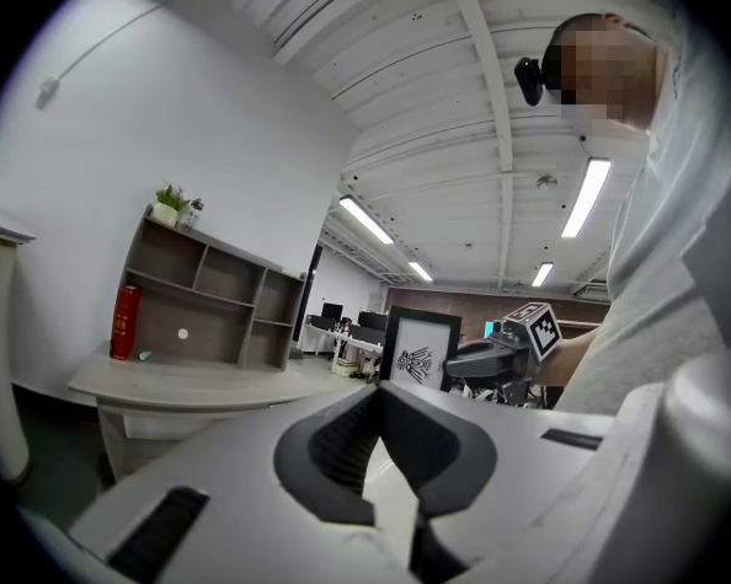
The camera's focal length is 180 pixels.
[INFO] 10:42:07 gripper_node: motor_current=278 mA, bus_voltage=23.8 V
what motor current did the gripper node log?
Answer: 278 mA
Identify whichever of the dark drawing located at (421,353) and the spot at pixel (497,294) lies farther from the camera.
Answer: the spot at pixel (497,294)
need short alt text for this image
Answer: Gripper view of an office with a framed drawing
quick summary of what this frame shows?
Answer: A fisheye view past a gripper's black jaws shows an office with a desk and shelf unit on the left, and a person on the right using another gripper with a marker cube by a framed drawing.
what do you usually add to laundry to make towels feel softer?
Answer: Fabric softener
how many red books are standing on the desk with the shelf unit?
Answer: One
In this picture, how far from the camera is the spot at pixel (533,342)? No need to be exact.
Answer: 0.2 m
